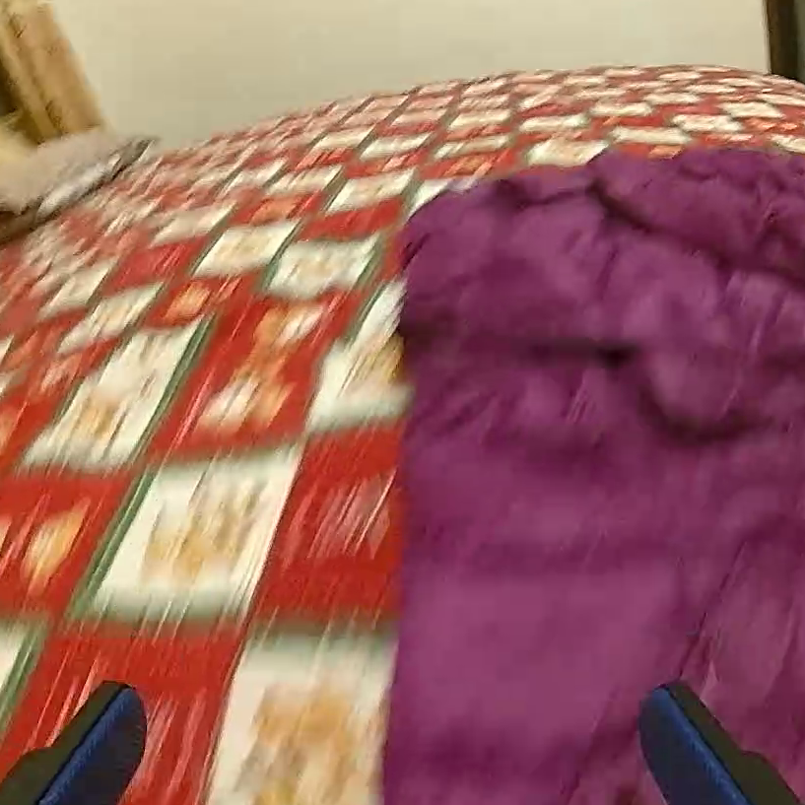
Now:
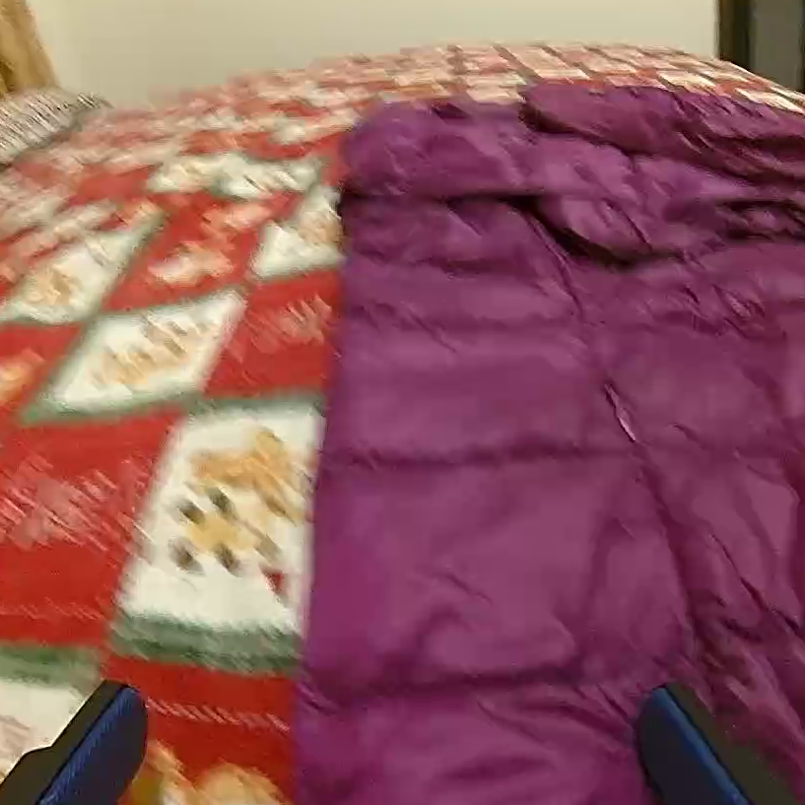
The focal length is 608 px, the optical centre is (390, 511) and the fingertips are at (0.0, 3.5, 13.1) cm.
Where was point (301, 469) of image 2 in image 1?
[370, 738]
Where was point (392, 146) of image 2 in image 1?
[457, 266]
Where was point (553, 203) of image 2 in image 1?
[637, 359]
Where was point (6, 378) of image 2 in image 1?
[51, 545]
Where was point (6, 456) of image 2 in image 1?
[57, 663]
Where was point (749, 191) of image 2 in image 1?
out of view
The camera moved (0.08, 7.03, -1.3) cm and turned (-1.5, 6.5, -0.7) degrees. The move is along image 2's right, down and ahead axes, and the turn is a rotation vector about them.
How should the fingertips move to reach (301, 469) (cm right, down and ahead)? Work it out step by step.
Same point in image 1: (370, 738)
Lens distortion: small
With the camera's turn undone = (370, 738) rotated by (1.5, -6.5, 0.7) degrees = (298, 722)
Disparity in y = 722 - 469 = 253 px
Pixels from centre = 722 - 511 = 211 px
Depth = (focal length · move down - pixels from centre · move ahead) / disparity = (608 · 7.03 - 211 · (-1.3)) / 253 = (4274.24 - (-274.3)) / 253 = 4548.54 / 253 = 18.0 cm
Right of the camera = (x - centre x) · depth / focal length = (301 - 390) · 18.0 / 608 = -2.6 cm
Down from the camera = (y - centre y) · depth / focal length = (469 - 511) · 18.0 / 608 = -1.2 cm
Offset = (right, down, depth) - fingertips = (-2.6, -1.2, 18.0) - (0.0, 3.5, 13.1) = (-2.6, -4.7, 4.9) cm
If I closed now, would that point be between the fingertips? no
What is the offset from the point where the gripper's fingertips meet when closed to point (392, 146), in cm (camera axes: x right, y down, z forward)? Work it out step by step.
Same point in image 1: (457, 266)
Lens distortion: too large to triangulate
Estimated depth ≈ 27.0 cm
Right of the camera ≈ 0.1 cm
Down from the camera ≈ -18.6 cm
Offset = (right, down, depth) - fingertips = (0.1, -18.6, 27.0) - (0.0, 3.5, 13.1) = (0.1, -22.1, 13.9) cm
If I closed now, would that point be between the fingertips? no
